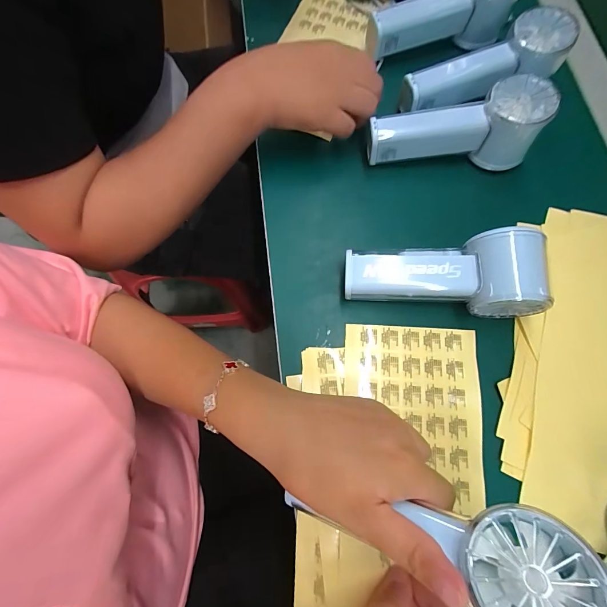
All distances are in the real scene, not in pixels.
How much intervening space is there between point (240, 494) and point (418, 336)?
28.7 cm

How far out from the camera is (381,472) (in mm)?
168

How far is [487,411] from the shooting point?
0.25 m

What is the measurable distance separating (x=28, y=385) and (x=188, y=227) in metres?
0.34

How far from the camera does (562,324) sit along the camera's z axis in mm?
267

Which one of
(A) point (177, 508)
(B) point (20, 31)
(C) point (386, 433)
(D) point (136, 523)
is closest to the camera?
(C) point (386, 433)

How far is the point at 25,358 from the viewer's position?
0.17 m

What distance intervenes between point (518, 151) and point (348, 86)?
0.537ft

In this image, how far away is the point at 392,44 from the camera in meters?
0.33

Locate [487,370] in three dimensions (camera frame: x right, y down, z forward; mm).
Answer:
(150, 55, 261)

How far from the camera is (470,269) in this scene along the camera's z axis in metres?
0.25

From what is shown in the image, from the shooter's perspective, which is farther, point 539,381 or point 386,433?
point 539,381

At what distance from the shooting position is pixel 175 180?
0.27 m

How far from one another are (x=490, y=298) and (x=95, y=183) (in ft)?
1.07

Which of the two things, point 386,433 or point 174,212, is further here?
point 174,212

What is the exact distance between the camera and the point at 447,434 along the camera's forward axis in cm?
24.4

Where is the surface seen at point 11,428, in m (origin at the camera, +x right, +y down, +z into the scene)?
(-0.142, 0.061, 0.156)

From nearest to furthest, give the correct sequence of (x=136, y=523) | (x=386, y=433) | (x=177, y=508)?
1. (x=386, y=433)
2. (x=136, y=523)
3. (x=177, y=508)

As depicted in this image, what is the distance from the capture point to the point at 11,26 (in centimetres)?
21.6

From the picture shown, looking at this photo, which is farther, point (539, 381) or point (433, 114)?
point (433, 114)

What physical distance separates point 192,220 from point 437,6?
373mm

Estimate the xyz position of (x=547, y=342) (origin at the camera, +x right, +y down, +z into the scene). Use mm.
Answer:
(200, 32, 263)

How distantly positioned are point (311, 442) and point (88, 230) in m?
0.26
